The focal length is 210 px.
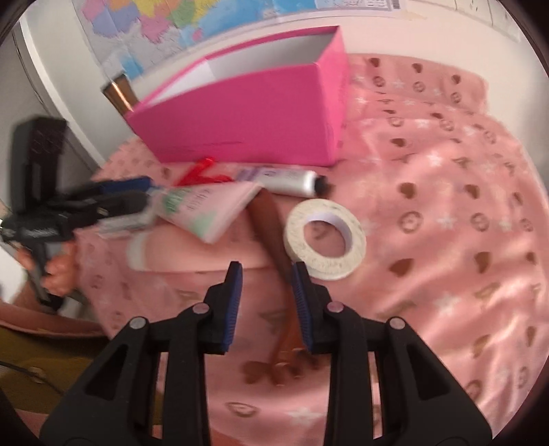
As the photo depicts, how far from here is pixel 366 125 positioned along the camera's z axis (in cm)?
22.0

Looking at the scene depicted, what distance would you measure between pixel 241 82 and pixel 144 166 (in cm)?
28.6

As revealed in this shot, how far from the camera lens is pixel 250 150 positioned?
22.5 centimetres

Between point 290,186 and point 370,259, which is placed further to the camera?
point 290,186

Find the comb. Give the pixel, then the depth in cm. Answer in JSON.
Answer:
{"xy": [271, 219], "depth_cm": 16.0}

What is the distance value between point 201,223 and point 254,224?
4.4 cm

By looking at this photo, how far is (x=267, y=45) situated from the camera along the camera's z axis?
0.297 meters

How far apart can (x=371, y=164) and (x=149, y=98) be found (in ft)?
1.146

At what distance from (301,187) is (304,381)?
147mm

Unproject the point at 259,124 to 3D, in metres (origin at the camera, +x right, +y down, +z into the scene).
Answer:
(-0.006, -0.087, 0.188)

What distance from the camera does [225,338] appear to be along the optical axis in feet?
0.221

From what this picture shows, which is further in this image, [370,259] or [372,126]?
[372,126]

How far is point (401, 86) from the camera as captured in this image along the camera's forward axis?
0.867 ft

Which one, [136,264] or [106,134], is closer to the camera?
[136,264]

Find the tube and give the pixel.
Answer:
(209, 209)

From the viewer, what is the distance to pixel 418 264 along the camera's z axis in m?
0.120

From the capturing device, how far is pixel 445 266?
0.109 meters

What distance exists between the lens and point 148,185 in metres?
0.203

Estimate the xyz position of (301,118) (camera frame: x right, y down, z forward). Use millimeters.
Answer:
(30, -83, 166)
